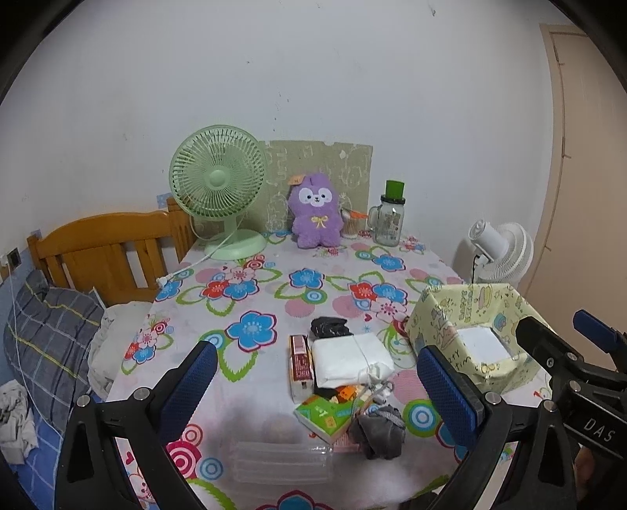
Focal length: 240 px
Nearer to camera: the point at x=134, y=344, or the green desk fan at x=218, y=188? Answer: The point at x=134, y=344
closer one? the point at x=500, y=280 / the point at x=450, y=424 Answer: The point at x=450, y=424
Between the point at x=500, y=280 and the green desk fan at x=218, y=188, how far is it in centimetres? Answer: 91.8 cm
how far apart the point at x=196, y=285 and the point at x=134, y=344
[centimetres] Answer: 19.4 cm
